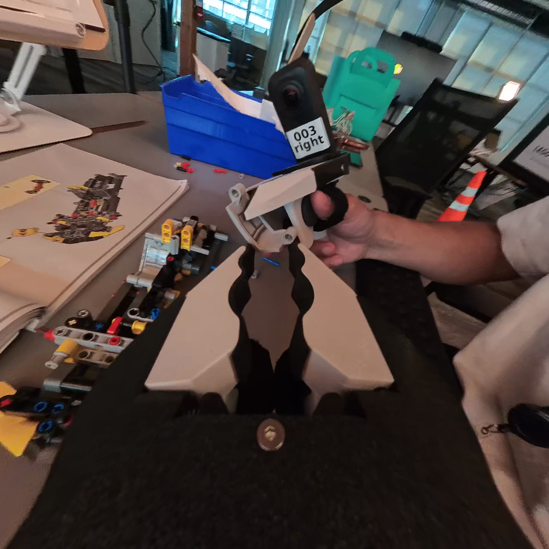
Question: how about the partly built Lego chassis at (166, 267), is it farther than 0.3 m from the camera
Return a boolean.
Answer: False

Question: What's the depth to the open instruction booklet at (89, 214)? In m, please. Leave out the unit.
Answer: 0.261

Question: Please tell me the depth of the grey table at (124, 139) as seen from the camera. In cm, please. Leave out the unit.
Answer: 42.1

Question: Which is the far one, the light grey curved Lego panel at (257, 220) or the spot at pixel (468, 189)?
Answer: spot at pixel (468, 189)

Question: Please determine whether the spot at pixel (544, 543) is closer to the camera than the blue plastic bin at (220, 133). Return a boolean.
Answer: True

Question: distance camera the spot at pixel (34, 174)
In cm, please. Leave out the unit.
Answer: 28.1

